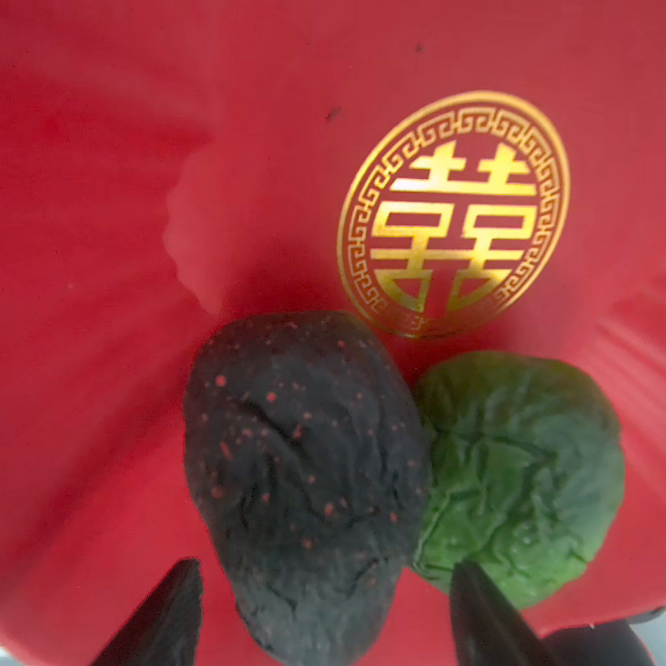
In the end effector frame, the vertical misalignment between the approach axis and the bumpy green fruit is 2.2 centimeters up.
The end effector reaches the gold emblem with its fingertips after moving 2.9 centimeters to the right, 6.7 centimeters up and 4.5 centimeters forward.
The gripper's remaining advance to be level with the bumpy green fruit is 0.9 centimeters.
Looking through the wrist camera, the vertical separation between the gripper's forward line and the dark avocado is 3.1 centimeters up.
